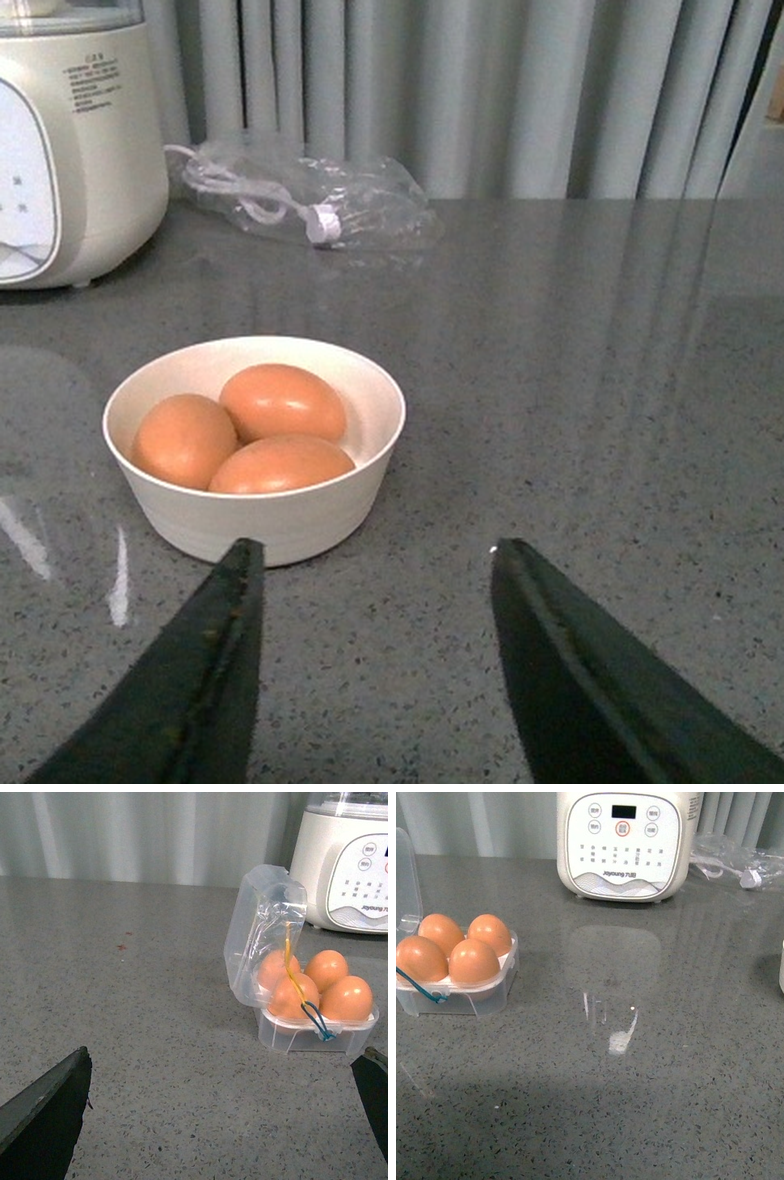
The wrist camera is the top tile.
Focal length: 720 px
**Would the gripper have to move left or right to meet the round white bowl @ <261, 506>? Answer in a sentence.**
The side of the gripper that the round white bowl @ <261, 506> is on is the left.

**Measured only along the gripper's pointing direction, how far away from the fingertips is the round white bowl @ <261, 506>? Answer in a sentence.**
Looking down the gripper's axis, the fingertips are behind the round white bowl @ <261, 506> by 11.5 cm.

